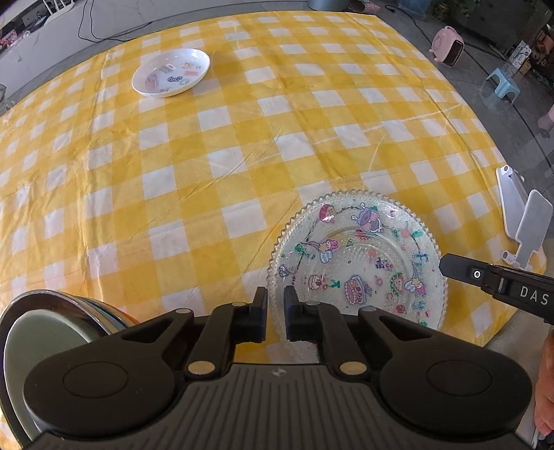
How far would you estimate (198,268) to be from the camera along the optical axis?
0.190 m

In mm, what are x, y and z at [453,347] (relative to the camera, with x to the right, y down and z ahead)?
(53, 35, 59)

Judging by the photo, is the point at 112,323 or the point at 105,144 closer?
the point at 112,323

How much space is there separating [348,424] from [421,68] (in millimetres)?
484

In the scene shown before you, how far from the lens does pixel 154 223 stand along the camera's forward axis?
0.198 m

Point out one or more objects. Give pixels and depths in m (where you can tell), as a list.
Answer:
- glass plate [357,263]
- desk [215,145]: 0.227 m
- small white dish [171,72]: 0.258 m

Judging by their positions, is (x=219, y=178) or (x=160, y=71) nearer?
(x=219, y=178)

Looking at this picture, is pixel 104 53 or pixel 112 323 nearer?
pixel 112 323

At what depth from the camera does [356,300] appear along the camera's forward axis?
18.5cm

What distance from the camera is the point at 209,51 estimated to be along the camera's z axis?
0.281 m

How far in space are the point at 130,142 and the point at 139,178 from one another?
5.1cm

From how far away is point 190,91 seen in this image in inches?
9.87

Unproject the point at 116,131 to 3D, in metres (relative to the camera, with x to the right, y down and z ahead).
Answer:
(-0.175, -0.109, 0.227)

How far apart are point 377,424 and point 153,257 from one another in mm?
193

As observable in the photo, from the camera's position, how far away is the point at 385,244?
19.8cm

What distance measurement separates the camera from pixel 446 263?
0.539ft

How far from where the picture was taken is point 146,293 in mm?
180
